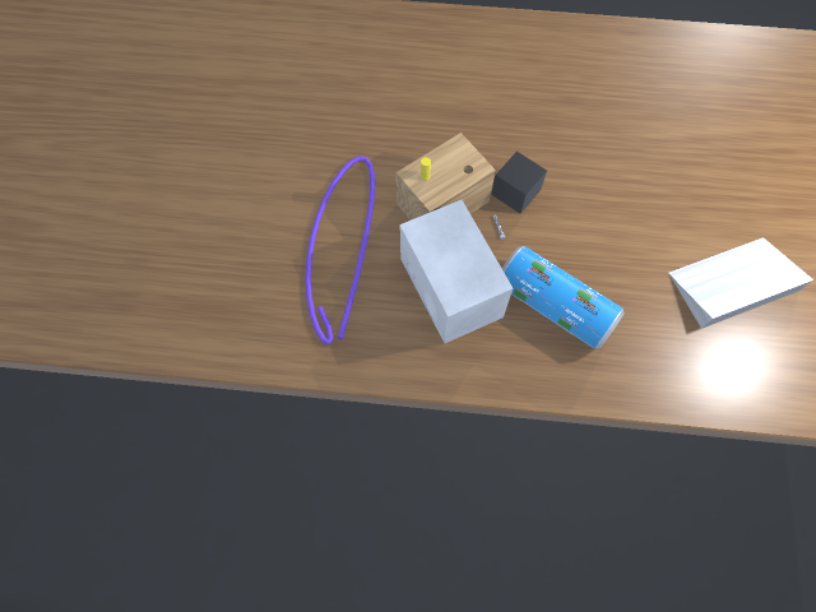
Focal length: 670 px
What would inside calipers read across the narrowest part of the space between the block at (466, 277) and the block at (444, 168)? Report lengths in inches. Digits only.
0.3

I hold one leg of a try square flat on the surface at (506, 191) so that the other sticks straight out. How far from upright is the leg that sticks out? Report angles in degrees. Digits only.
89

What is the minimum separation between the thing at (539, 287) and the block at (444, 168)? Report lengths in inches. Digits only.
3.2

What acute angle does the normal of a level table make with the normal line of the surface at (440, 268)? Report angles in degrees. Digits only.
0

